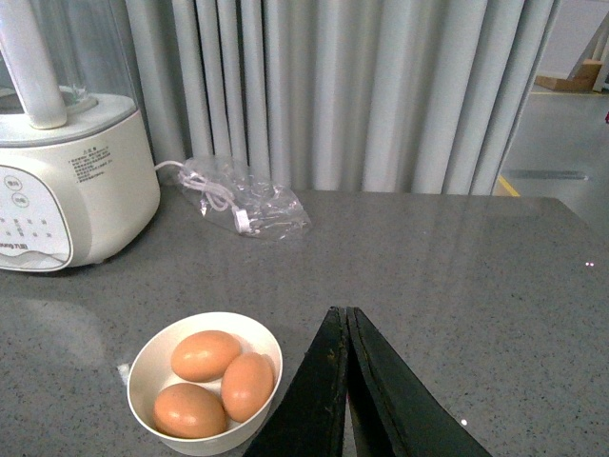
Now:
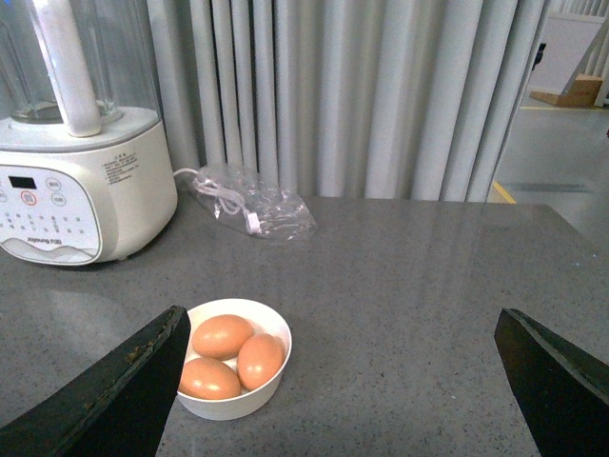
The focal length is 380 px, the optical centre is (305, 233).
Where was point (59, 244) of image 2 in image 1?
[25, 249]
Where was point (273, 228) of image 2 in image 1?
[264, 226]
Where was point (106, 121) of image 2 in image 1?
[74, 110]
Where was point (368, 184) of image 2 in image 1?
[366, 177]
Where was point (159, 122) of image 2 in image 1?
[136, 111]
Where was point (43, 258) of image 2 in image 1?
[8, 264]
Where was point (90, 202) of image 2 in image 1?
[57, 202]
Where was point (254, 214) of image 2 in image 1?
[243, 212]
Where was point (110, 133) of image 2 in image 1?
[79, 125]
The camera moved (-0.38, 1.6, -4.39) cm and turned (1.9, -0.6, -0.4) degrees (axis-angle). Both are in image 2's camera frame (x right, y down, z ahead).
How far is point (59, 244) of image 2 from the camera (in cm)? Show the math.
In image 1: (25, 249)
Lens distortion: small
With the camera's turn undone = (25, 249) rotated by (-1.9, 0.6, 0.4) degrees = (30, 260)
Disparity in x = 30 - 59 = -29 px
Pixels from centre = 30 - 305 = -275 px
Depth = (focal length * move right - pixels from centre * move ahead) / disparity = (380 * (-0.38) - (-275) * (-4.39)) / (-29) = (-144.4 - 1207.25) / (-29) = -1351.65 / (-29) = 46.6 cm
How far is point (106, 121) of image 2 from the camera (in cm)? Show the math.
In image 1: (74, 110)
Lens distortion: small
With the camera's turn undone = (74, 110) rotated by (-1.9, 0.6, 0.4) degrees = (83, 123)
Disparity in x = 83 - 106 = -23 px
Pixels from centre = 83 - 305 = -222 px
Depth = (focal length * move right - pixels from centre * move ahead) / disparity = (380 * (-0.38) - (-222) * (-4.39)) / (-23) = (-144.4 - 974.58) / (-23) = -1118.98 / (-23) = 48.7 cm
